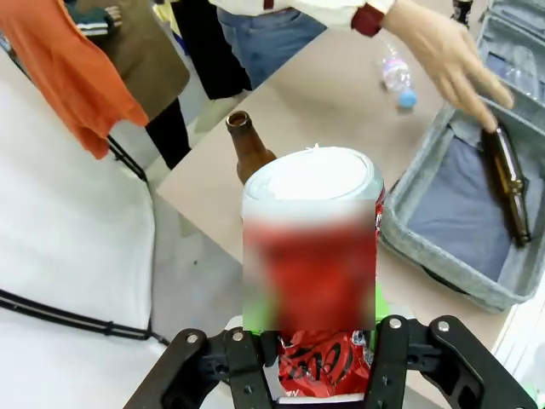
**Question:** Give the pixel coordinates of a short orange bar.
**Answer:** I don't see any short orange bar in this image.

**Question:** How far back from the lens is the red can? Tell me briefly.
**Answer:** Close to 10.1 cm.

